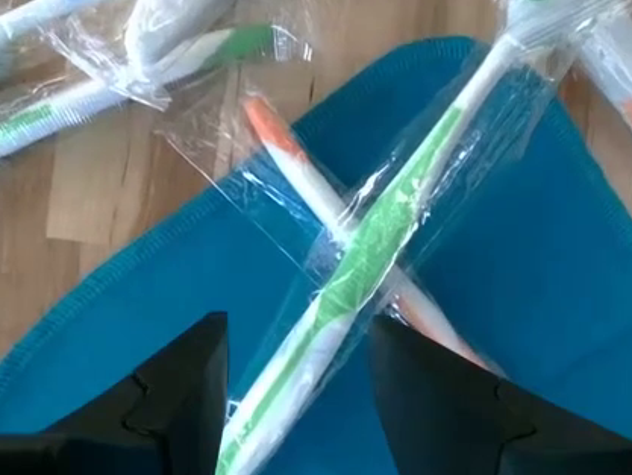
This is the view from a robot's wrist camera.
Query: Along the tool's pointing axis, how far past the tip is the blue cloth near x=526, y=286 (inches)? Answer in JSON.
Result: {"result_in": 1.2}
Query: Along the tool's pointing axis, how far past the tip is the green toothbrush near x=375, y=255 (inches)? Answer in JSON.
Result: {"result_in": 0.6}
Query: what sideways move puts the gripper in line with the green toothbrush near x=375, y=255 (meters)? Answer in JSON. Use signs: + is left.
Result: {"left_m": -0.019}
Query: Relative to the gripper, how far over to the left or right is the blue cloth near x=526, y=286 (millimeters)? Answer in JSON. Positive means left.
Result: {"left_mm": -66}
